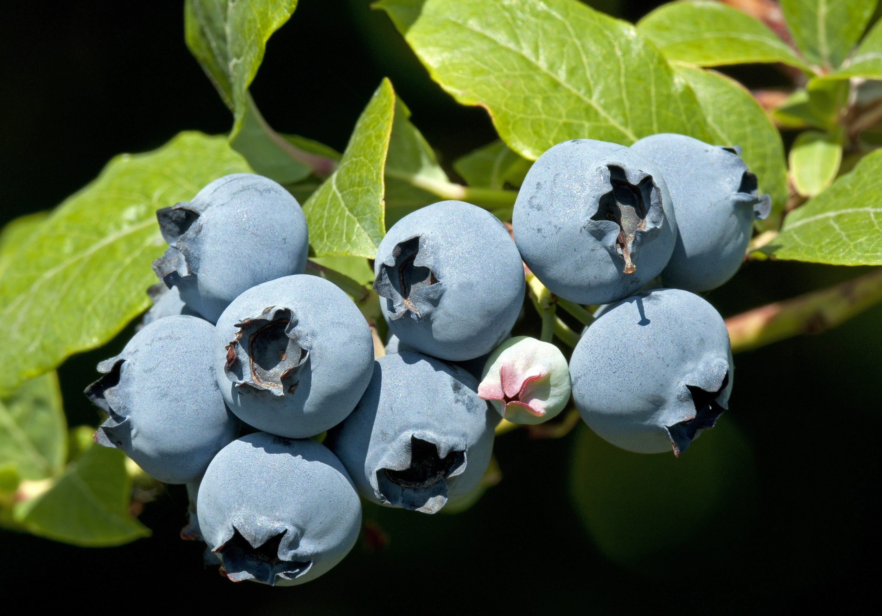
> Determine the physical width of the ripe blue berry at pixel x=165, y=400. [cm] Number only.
1.5
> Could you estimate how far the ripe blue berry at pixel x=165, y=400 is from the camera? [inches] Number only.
4.0
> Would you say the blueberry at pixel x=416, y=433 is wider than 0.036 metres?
No.
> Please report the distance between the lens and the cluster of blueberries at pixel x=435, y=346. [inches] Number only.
4.0
